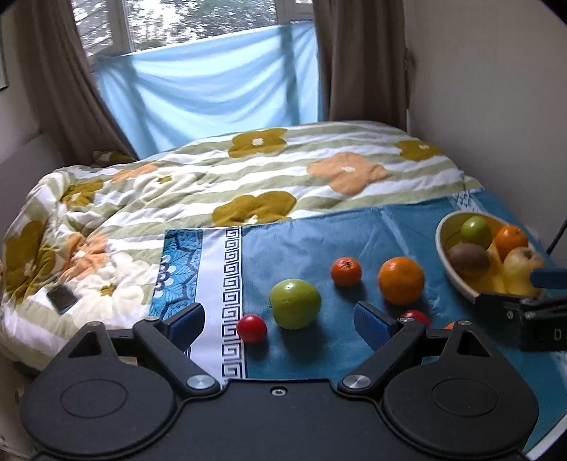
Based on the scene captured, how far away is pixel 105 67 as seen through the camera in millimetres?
1033

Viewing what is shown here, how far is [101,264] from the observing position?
69.1cm

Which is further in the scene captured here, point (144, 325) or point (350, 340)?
point (350, 340)

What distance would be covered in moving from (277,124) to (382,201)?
101.8cm

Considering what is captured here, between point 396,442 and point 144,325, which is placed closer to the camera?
point 396,442

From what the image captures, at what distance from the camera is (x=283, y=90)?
138.5 centimetres

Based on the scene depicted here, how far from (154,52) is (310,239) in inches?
58.63

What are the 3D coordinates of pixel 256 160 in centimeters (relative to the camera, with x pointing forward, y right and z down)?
(102.3, -9.3, -34.0)

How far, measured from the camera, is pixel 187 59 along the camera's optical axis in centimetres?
115.7

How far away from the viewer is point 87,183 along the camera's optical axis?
99.4 centimetres

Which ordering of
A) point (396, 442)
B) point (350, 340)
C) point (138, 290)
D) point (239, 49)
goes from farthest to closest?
1. point (239, 49)
2. point (138, 290)
3. point (350, 340)
4. point (396, 442)

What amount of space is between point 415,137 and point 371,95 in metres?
0.354

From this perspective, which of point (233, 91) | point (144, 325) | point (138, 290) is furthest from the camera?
point (233, 91)

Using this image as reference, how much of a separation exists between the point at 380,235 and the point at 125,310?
56.7 centimetres

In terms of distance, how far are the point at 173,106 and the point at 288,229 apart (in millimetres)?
1369

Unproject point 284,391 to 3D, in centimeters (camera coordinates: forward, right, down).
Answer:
(6.2, 0.1, 3.8)

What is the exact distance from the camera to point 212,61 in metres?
1.199

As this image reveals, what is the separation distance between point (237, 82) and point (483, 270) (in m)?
1.511

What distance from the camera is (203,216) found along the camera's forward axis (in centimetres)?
79.9

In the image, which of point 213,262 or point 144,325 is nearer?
point 144,325

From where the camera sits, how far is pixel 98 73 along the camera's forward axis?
3.423 ft

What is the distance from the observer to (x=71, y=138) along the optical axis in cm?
115.1

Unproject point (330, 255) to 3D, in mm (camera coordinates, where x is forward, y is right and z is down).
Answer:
(362, 71, 14)
